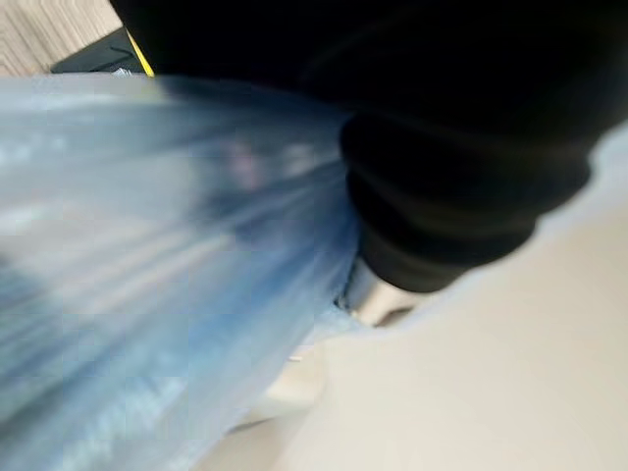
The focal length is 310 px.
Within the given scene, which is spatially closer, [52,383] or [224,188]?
[52,383]

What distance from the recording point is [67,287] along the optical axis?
5.4cm

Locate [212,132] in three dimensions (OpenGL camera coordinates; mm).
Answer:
(-26, 29, -74)

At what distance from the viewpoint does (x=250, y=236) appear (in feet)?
0.26

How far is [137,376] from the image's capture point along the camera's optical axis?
6.0 cm

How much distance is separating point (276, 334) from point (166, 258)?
0.03m

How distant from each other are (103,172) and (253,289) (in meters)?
0.04

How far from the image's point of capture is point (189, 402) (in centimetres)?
7.3

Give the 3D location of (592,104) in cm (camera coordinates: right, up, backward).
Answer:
(3.4, 1.8, -3.8)

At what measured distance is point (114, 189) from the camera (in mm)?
64

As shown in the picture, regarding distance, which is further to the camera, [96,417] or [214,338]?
[214,338]

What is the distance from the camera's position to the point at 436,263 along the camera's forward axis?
6.0cm

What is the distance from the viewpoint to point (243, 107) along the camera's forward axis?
2.81 inches

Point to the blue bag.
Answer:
[147,275]

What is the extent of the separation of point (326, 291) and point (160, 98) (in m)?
0.06

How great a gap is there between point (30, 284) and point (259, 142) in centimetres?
5.9

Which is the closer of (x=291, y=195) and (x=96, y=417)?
(x=96, y=417)

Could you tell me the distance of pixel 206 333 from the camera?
0.244 ft
